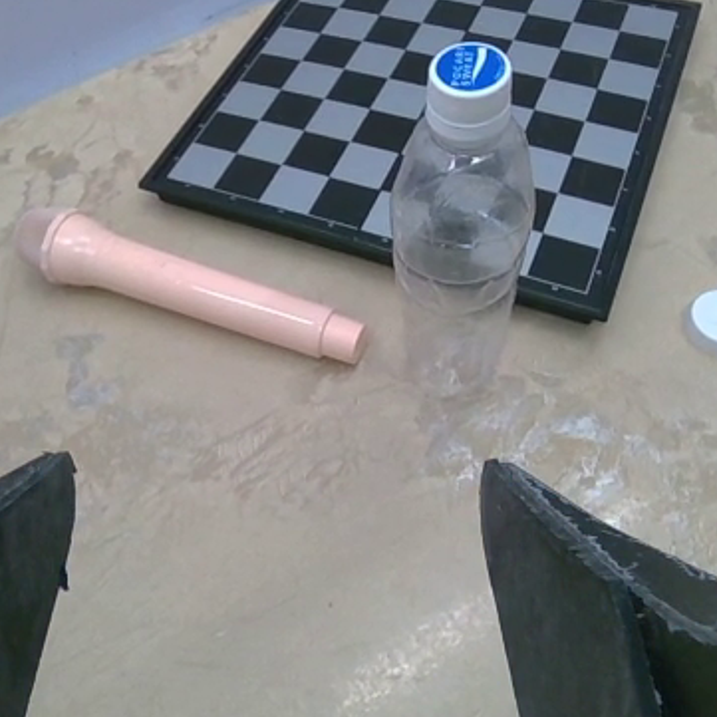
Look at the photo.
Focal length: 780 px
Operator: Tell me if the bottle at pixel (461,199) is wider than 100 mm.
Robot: No.
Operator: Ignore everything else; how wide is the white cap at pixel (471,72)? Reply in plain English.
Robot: Somewhere near 29 mm.
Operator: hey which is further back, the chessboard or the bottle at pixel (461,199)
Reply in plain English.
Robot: The chessboard is further away.
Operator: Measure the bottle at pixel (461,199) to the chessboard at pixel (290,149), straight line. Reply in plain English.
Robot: Straight line: 253 mm.
